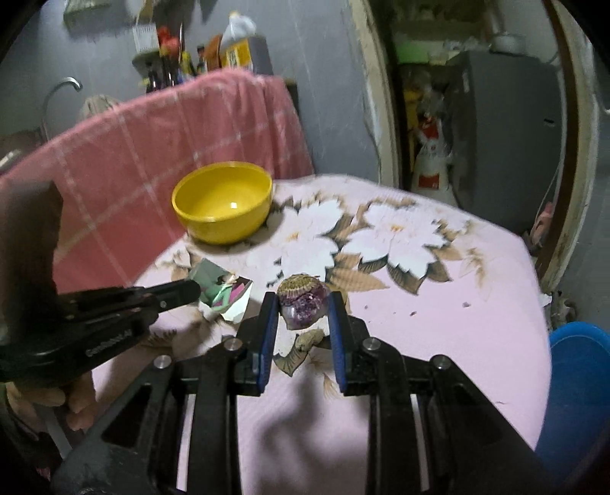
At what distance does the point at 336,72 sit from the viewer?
1.680ft

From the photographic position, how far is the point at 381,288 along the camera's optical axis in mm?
204

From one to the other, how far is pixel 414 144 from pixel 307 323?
60.89 inches

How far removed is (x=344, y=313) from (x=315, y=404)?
8.6cm

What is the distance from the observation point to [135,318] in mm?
104

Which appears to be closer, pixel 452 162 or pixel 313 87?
pixel 313 87

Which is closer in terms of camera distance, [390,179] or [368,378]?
[368,378]

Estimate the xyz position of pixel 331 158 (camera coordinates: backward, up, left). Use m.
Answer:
(-0.678, 0.255, -0.094)

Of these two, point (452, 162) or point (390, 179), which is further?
point (452, 162)

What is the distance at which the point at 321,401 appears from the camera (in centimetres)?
13.3

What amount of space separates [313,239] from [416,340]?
0.160m

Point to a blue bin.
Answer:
(576, 381)

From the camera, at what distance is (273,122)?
484mm

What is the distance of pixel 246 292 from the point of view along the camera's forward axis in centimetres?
18.7

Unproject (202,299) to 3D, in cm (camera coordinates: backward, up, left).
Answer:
(-18.0, -4.8, 8.2)

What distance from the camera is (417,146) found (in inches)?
50.70

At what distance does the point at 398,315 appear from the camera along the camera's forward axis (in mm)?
178

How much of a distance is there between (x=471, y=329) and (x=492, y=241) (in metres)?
0.129
